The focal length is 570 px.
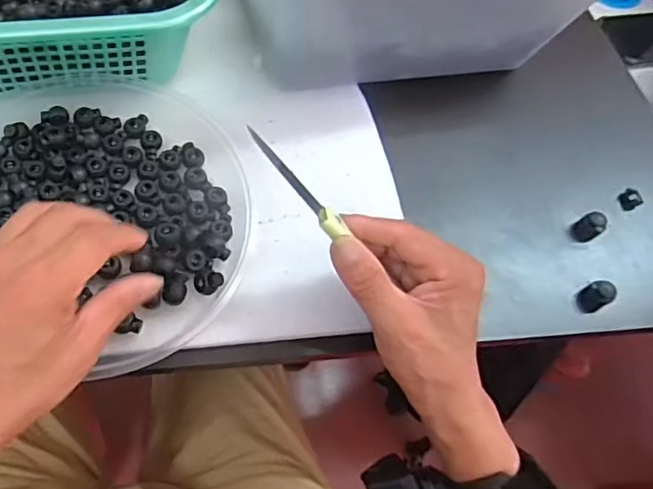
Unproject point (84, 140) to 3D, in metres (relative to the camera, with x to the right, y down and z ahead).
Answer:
(-0.188, -0.081, 0.408)

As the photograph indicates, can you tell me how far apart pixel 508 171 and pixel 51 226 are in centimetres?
37.6

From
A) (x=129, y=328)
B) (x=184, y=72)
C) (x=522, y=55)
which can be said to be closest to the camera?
(x=129, y=328)

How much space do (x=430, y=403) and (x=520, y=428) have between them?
1175 mm

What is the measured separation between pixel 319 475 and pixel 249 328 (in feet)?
0.70

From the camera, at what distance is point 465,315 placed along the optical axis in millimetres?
365

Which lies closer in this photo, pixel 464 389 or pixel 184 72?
pixel 464 389

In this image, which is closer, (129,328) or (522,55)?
(129,328)

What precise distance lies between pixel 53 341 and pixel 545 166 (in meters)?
0.43

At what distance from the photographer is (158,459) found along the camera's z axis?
1.876ft

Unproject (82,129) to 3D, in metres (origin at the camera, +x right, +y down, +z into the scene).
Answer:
(-0.192, -0.091, 0.414)

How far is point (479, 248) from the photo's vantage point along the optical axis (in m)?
0.48

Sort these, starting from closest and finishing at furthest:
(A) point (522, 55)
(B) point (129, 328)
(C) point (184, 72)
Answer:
1. (B) point (129, 328)
2. (C) point (184, 72)
3. (A) point (522, 55)

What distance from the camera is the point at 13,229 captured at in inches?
10.67

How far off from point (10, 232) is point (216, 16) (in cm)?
33.3

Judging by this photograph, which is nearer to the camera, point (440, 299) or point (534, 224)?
point (440, 299)

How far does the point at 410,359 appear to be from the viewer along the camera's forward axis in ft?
1.16

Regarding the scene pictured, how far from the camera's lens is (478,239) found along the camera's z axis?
0.48m

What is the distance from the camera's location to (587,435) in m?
1.37

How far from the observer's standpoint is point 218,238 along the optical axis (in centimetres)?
39.9

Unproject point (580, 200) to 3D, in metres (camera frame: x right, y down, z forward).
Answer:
(0.194, -0.040, 0.523)

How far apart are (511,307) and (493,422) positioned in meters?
0.10

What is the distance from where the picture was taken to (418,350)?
35.3cm
